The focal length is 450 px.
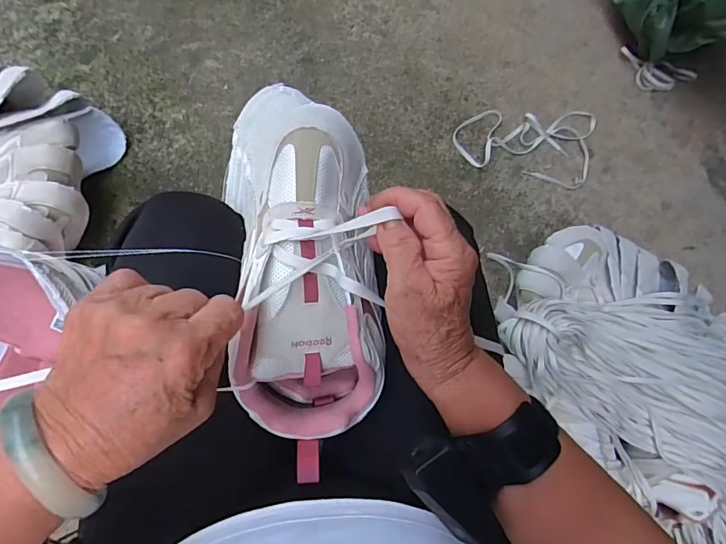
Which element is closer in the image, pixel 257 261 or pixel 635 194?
pixel 257 261

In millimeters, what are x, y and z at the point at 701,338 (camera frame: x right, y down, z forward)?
(532, 105, 695)

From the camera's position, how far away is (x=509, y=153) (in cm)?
86.3

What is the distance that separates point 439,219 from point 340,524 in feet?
0.669

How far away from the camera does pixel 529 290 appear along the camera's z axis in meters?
0.685

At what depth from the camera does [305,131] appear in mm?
319

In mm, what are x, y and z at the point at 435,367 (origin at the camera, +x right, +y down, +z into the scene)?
(44, 57, 266)

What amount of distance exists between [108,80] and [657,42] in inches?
40.57

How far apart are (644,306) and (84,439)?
0.740m

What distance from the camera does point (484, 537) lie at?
0.259 meters

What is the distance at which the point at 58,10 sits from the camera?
0.847 m

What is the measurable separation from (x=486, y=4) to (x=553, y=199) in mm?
428

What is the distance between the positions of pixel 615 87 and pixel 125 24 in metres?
0.973

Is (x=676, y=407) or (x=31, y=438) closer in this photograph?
(x=31, y=438)

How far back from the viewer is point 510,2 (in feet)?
2.973

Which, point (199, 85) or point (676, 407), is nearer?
point (676, 407)

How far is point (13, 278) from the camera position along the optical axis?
37.8 centimetres

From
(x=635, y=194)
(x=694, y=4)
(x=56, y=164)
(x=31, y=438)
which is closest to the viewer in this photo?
(x=31, y=438)

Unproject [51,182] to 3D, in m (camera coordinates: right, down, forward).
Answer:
(-0.436, -0.125, 0.633)

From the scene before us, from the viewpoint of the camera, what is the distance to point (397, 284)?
0.259 m

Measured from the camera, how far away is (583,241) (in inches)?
27.66

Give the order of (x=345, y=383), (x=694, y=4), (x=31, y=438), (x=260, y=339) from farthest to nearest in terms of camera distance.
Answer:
(x=694, y=4)
(x=345, y=383)
(x=260, y=339)
(x=31, y=438)

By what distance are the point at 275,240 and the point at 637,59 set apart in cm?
95.3
